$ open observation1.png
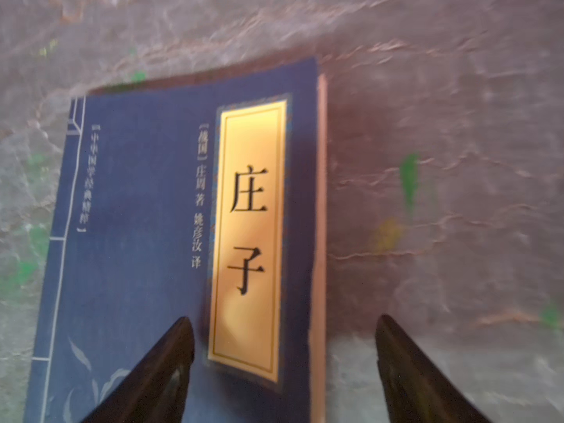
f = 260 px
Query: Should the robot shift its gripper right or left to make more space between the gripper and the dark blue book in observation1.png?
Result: Right
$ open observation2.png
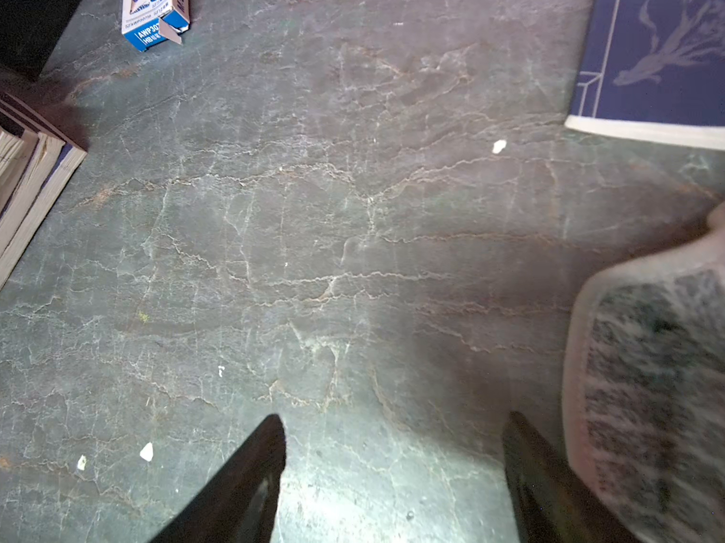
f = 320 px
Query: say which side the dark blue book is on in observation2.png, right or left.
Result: Right
